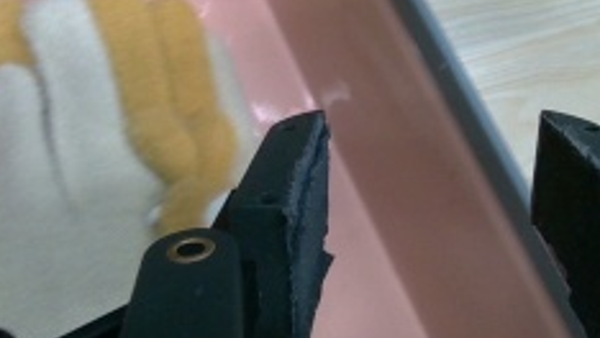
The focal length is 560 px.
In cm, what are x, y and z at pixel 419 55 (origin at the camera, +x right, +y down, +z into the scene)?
(4.0, -3.8, 18.1)

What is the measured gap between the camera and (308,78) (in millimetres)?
251

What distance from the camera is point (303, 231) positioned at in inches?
3.21

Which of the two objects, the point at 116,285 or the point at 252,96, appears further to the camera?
the point at 252,96

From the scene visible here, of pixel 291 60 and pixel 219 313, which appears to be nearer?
pixel 219 313

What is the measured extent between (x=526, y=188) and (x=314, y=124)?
0.092m

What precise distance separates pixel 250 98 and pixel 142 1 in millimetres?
58

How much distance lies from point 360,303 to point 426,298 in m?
0.027

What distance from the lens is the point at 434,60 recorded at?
176 mm

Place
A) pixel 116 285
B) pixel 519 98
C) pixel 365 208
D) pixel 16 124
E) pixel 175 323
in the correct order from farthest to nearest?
pixel 519 98
pixel 365 208
pixel 16 124
pixel 116 285
pixel 175 323

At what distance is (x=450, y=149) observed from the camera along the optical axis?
18.0 centimetres

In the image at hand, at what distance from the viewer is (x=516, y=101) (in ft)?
0.955

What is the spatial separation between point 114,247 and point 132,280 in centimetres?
1.2

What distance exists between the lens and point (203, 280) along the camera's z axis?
0.217ft

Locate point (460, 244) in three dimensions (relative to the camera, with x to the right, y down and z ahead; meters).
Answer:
(0.056, 0.026, 0.190)

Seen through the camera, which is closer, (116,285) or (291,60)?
(116,285)

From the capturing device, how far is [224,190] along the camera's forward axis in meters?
0.179

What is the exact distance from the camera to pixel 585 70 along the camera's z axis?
31.4cm

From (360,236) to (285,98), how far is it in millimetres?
69

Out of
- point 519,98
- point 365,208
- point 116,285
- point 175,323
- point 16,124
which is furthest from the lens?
point 519,98

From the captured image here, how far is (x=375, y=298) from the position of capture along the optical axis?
9.04 inches

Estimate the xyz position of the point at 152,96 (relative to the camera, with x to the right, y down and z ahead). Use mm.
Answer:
(-50, -26, 201)

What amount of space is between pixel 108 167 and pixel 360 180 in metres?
0.101
